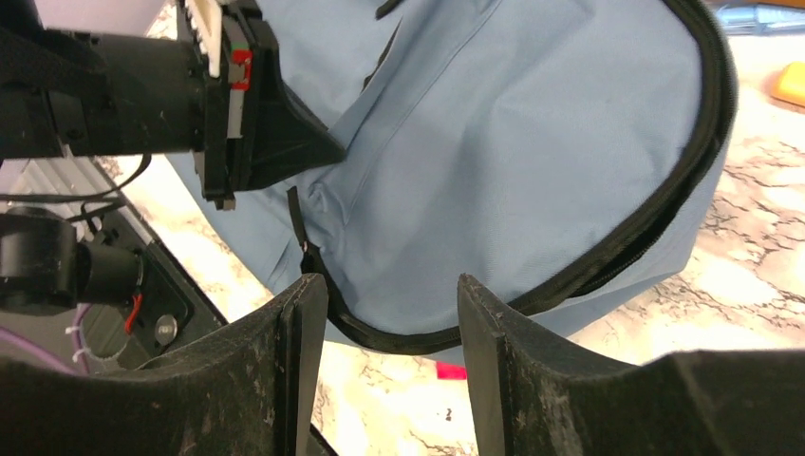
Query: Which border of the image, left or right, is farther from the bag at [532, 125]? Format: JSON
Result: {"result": "left"}
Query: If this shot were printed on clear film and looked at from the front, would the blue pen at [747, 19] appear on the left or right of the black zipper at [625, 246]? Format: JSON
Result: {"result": "right"}
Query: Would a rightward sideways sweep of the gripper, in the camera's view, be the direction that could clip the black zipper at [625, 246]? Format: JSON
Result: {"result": "yes"}
